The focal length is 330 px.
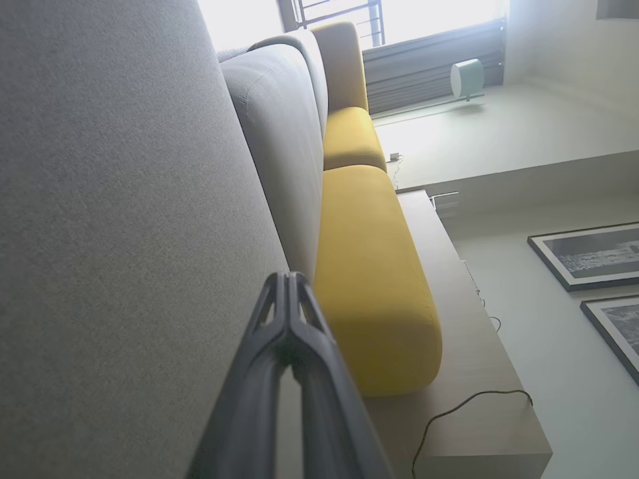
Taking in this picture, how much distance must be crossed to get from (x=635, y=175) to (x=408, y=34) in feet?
7.251

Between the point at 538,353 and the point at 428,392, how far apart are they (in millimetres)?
652

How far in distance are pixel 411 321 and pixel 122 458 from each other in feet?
2.534

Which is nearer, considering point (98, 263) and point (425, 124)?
point (98, 263)

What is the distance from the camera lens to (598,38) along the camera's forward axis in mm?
2287

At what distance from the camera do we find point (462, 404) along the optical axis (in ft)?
3.113

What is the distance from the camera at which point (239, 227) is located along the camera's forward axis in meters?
0.331

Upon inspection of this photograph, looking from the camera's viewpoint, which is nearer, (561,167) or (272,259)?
(272,259)

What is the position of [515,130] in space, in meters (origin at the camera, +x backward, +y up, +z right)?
(-2.364, 0.764, 1.357)

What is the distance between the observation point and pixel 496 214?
2.081 meters

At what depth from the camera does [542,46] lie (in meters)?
2.840

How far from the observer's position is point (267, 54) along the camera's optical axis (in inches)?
38.80

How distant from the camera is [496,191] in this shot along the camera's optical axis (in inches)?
78.85

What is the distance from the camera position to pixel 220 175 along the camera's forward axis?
0.305 m

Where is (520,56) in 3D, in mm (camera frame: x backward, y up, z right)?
(-3046, 1666, 1823)

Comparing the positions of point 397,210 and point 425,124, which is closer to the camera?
point 397,210

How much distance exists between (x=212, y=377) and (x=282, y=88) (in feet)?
2.418
